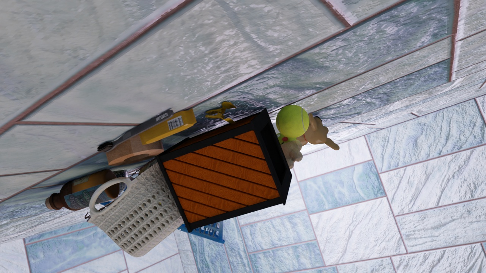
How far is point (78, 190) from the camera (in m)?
0.741
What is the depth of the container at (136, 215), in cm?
70.8
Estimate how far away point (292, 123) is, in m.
0.652
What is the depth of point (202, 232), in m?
1.034
